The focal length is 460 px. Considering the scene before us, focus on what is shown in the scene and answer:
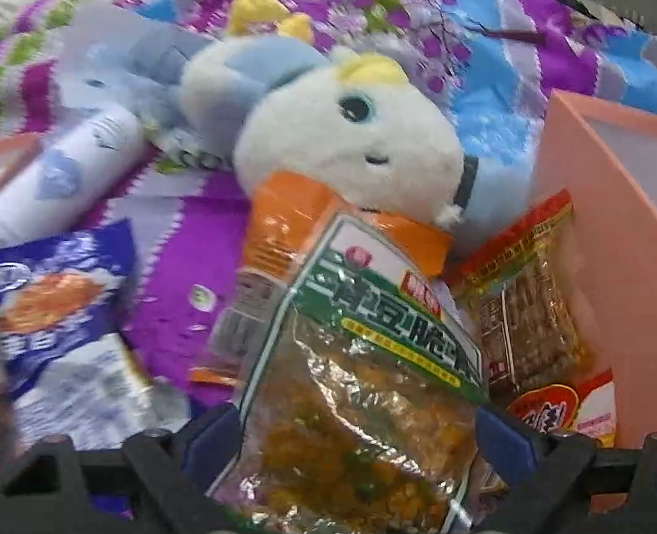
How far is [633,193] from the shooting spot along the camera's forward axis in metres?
0.143

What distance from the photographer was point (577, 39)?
47.8cm

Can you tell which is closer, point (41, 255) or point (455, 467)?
point (455, 467)

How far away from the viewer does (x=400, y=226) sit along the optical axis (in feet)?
0.721

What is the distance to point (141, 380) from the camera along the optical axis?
0.187m

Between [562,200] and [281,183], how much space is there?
140 mm

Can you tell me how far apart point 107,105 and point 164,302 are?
211mm

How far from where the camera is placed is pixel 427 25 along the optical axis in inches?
17.68

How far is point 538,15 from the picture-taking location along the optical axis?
18.79 inches

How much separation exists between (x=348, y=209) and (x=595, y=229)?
0.117 metres

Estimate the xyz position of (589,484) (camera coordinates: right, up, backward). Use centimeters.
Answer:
(5.1, -4.2, -7.2)

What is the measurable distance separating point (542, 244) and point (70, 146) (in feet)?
1.080

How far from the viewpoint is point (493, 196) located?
0.817 feet

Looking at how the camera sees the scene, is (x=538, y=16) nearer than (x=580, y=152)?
No

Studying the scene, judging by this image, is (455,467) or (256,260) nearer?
(455,467)

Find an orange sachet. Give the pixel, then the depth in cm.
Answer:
(282, 227), 21.3 cm

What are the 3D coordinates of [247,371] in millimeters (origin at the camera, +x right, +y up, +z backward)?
(-30, -38, -163)

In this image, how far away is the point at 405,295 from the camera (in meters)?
0.178
